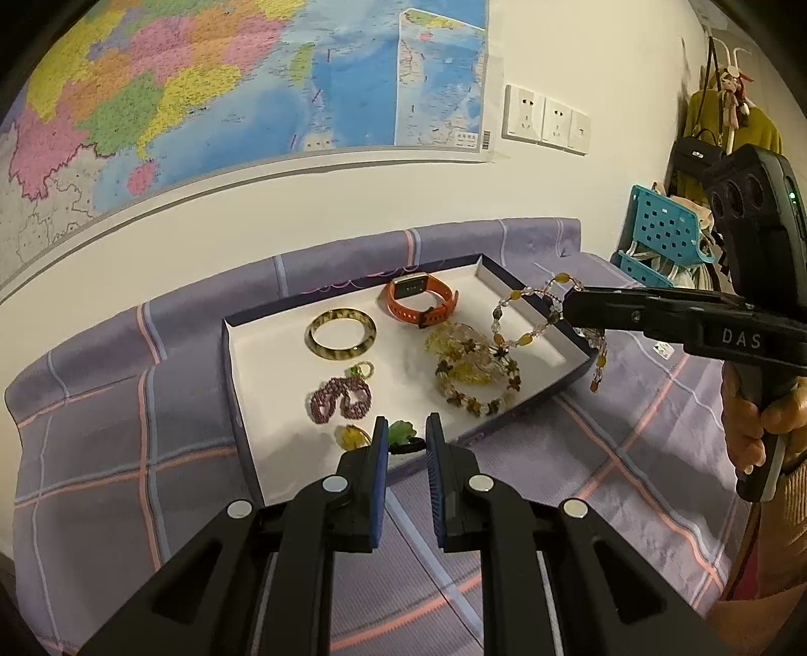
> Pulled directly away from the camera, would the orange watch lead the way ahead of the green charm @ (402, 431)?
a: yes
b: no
a
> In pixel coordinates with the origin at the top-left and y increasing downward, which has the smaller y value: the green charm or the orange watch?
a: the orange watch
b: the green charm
a
